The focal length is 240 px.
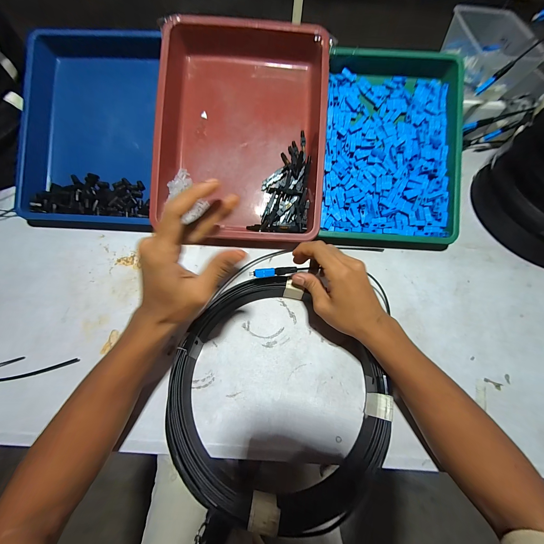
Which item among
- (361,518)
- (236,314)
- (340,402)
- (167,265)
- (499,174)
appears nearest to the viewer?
(167,265)

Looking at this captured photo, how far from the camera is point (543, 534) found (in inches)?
7.84

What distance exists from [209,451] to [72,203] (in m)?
0.437

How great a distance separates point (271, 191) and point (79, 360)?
378mm

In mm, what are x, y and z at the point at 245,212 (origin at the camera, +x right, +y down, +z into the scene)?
(-47, -104, 415)

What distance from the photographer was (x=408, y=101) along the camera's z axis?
1.369 feet

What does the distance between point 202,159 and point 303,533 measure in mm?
513

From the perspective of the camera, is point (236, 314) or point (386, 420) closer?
point (386, 420)

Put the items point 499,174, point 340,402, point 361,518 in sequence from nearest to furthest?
point 340,402
point 499,174
point 361,518

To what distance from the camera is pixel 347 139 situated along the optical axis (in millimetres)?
408

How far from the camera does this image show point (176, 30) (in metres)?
0.382

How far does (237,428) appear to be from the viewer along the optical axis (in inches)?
11.34

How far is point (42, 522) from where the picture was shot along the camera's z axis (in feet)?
0.681

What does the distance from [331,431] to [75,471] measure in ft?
0.876

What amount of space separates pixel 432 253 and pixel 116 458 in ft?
3.488

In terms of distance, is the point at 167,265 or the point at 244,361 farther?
the point at 244,361

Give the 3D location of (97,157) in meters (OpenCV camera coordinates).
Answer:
(-0.308, -0.202, 0.418)

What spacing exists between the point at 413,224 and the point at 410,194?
0.051 meters

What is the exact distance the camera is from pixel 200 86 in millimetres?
421

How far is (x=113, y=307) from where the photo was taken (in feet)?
1.153

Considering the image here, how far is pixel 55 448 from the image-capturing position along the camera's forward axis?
0.220 metres

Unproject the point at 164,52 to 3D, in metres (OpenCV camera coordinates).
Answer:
(-0.167, -0.343, 0.371)

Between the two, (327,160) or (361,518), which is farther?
(361,518)
